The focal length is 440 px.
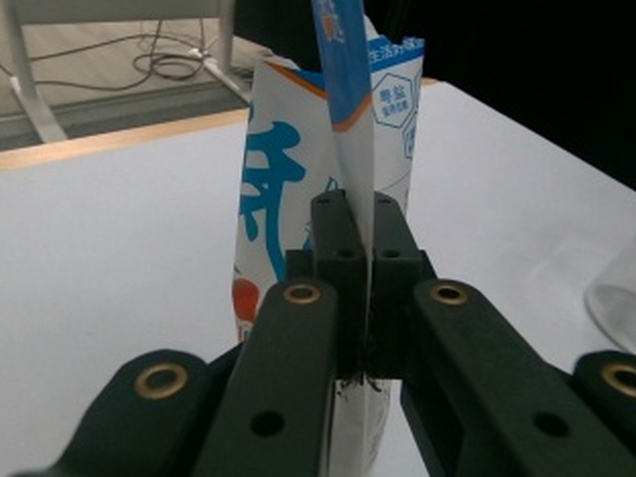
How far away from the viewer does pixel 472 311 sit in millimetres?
72

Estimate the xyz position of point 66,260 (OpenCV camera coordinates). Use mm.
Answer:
(-147, 13, 255)

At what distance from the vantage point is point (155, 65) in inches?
73.87

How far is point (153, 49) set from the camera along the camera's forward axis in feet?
6.519

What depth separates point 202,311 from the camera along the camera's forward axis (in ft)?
0.816

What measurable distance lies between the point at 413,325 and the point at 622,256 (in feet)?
0.960

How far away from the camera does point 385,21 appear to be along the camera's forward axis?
4.862 ft

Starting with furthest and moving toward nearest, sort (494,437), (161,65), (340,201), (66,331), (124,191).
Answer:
(161,65) → (124,191) → (66,331) → (340,201) → (494,437)

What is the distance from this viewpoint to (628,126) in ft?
3.433

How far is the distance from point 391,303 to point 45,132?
155.9 centimetres

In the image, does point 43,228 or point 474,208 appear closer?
point 43,228

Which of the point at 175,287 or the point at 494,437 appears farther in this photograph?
the point at 175,287

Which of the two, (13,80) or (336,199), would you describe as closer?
(336,199)

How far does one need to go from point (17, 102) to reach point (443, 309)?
70.70 inches

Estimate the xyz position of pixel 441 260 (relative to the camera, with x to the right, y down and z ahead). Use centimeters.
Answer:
(9.2, 1.7, 32.5)

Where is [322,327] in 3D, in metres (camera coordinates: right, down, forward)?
(0.001, 0.014, 0.069)

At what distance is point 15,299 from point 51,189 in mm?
95

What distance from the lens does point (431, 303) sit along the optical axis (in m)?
0.075

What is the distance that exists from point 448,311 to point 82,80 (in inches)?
76.21

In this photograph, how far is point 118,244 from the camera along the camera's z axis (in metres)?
0.273

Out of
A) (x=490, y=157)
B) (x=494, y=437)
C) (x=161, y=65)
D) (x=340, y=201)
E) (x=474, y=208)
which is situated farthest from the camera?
(x=161, y=65)

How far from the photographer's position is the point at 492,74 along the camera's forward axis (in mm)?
1300

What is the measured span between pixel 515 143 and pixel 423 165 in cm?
15.1
